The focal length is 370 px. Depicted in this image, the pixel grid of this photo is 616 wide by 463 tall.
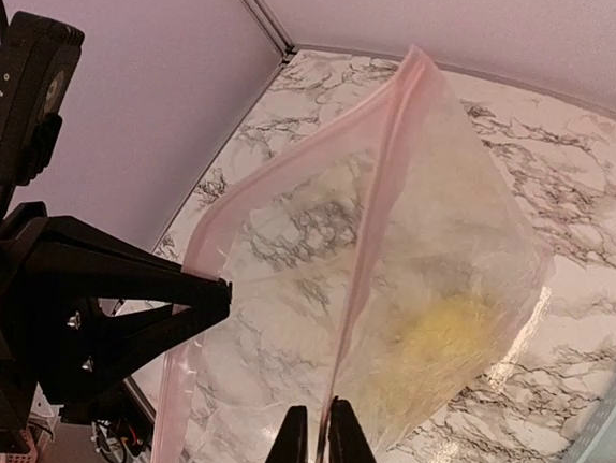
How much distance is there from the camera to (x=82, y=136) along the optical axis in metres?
0.540

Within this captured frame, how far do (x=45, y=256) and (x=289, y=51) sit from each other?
77.5 cm

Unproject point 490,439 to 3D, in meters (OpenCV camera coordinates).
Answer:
(0.189, 0.215, 0.309)

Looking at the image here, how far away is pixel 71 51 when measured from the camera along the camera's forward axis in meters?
0.096

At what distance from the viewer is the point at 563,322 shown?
1.053 ft

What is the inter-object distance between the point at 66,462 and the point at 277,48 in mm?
1012

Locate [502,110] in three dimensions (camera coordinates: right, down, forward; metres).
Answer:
(0.274, -0.171, 0.453)

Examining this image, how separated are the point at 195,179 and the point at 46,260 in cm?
61.1

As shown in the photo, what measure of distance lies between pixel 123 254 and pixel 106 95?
555 millimetres

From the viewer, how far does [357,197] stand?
50.3 cm

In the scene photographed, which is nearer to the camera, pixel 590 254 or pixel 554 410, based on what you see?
pixel 554 410

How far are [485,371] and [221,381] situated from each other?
0.343 meters

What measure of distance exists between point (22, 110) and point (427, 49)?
604 millimetres

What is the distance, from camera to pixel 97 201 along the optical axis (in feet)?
1.971

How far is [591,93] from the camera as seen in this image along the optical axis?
15.27 inches

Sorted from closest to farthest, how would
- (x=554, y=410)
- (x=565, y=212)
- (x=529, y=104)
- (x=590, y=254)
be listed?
(x=554, y=410) < (x=590, y=254) < (x=565, y=212) < (x=529, y=104)

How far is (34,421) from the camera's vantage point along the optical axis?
64.3 centimetres

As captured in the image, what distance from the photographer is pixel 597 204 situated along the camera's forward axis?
346 millimetres

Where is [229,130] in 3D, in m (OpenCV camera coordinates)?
(-0.157, -0.200, 0.707)

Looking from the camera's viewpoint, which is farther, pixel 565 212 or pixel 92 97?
pixel 92 97

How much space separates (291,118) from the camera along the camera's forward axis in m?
0.634

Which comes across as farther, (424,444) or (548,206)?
(548,206)

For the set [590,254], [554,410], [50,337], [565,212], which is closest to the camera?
[50,337]
